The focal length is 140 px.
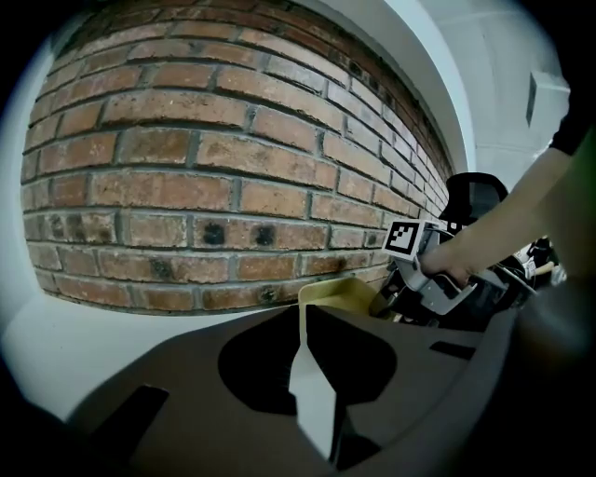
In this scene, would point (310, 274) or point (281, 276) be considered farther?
point (310, 274)

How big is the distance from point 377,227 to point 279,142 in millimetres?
322

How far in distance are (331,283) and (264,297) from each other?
13.6cm

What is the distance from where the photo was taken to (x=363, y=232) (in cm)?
33.8

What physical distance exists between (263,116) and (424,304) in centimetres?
37.7

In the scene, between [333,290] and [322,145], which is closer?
[322,145]

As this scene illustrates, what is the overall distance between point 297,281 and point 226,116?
1.017 feet

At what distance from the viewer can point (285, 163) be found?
8.11 inches

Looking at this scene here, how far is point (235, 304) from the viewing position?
0.234m

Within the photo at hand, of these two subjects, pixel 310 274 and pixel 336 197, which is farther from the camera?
pixel 310 274

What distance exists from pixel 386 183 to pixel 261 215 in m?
0.334

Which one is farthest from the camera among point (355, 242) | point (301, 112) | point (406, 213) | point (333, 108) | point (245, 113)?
point (406, 213)

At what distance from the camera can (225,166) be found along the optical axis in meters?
0.170

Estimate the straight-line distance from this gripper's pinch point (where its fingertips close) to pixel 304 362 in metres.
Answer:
0.141

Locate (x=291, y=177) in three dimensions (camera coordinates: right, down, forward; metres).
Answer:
(-0.014, -0.098, 0.217)

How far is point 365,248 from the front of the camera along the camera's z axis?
360mm

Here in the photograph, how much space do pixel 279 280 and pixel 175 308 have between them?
0.200m

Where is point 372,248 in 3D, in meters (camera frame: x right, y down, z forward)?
(0.210, 0.030, 0.378)

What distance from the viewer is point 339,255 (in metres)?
0.320

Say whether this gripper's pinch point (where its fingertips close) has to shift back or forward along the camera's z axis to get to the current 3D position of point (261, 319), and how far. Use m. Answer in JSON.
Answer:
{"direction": "back", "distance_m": 0.038}

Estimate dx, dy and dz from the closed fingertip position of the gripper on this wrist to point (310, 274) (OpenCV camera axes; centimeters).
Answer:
(1.5, 2.5, 18.6)

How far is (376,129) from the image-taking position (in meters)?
0.268

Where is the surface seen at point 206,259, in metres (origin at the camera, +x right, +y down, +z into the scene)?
(-0.144, 0.033, 0.192)

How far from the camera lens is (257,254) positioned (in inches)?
9.02

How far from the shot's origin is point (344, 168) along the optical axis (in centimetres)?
25.8

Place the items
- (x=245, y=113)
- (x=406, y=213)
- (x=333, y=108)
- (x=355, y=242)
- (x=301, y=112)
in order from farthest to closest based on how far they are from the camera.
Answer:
1. (x=406, y=213)
2. (x=355, y=242)
3. (x=333, y=108)
4. (x=301, y=112)
5. (x=245, y=113)

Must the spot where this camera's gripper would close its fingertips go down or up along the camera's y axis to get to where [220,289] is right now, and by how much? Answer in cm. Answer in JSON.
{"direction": "down", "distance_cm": 3.4}
